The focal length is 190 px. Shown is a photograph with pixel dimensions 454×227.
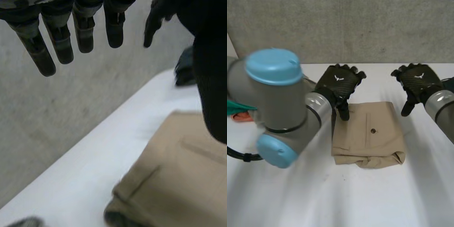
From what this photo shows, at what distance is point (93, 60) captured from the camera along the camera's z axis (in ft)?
2.349

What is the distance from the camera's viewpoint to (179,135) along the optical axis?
35.8 centimetres

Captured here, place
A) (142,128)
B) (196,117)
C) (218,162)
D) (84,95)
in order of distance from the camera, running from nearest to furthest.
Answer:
(218,162)
(196,117)
(142,128)
(84,95)

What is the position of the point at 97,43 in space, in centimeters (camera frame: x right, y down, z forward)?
(-6.1, -27.2, 72.8)

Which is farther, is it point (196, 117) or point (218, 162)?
point (196, 117)

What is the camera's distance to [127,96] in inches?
31.60

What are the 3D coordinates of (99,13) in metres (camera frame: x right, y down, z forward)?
(-0.057, -0.398, 0.737)

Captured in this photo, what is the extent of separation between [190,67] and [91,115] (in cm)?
37.8

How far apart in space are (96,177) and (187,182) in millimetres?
204

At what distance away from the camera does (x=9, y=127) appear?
55.2 centimetres

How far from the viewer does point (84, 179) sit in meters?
0.415

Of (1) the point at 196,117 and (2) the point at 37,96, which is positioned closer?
(1) the point at 196,117

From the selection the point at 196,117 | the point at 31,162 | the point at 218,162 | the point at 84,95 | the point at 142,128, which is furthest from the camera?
the point at 84,95

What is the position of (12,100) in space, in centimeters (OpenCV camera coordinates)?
(-29.9, -3.8, 55.9)

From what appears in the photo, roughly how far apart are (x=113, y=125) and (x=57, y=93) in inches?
8.60

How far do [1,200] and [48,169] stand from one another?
5.75 inches

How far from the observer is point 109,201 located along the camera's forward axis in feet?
1.030

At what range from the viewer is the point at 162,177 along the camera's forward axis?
283mm

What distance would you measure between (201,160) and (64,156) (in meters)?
0.455

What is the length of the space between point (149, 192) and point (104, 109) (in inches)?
19.42

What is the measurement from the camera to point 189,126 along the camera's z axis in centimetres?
37.0

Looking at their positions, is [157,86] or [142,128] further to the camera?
[157,86]

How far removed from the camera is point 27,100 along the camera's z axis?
58.1cm
